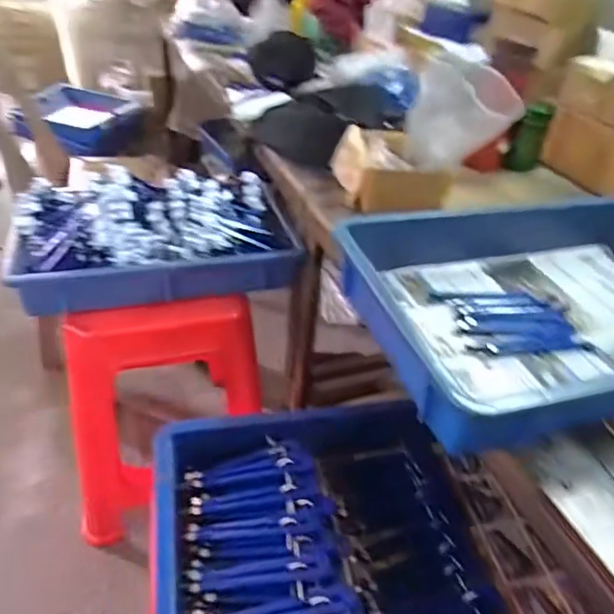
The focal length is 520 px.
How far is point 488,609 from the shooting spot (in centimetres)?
48.4

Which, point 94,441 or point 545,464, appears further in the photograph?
point 94,441

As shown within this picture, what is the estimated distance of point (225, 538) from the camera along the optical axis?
481 mm

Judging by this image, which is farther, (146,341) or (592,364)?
(146,341)

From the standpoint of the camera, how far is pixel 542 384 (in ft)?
1.644

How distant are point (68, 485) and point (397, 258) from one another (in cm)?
85.4

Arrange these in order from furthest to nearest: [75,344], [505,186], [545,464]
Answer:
1. [505,186]
2. [75,344]
3. [545,464]

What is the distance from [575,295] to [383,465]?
310mm

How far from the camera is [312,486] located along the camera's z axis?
0.509 meters

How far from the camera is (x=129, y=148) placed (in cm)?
235.7

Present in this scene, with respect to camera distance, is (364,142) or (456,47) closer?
(364,142)

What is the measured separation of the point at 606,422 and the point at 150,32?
2535mm

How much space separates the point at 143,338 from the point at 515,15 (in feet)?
3.187

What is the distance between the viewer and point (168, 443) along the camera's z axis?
518mm

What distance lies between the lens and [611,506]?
1.316 feet

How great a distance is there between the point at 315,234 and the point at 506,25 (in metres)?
0.682

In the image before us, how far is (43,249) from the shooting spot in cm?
75.5

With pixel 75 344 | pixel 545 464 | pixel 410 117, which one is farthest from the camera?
pixel 75 344

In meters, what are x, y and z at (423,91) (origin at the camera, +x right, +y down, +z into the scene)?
(0.153, -0.283, 0.689)

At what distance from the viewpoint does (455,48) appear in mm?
1248

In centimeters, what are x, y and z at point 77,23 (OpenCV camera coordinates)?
(-102.9, -127.1, 234.7)

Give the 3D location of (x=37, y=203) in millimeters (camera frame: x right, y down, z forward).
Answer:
(-426, -164, 828)

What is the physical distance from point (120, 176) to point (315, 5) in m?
1.374
